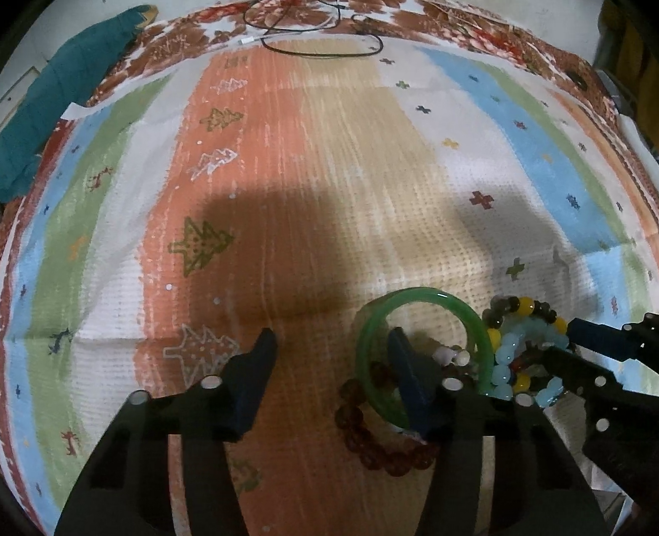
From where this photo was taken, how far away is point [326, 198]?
Roughly 15.6cm.
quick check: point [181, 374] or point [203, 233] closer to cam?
Point [181, 374].
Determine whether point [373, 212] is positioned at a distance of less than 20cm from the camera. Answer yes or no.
Yes.
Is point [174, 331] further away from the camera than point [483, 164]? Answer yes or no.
No.
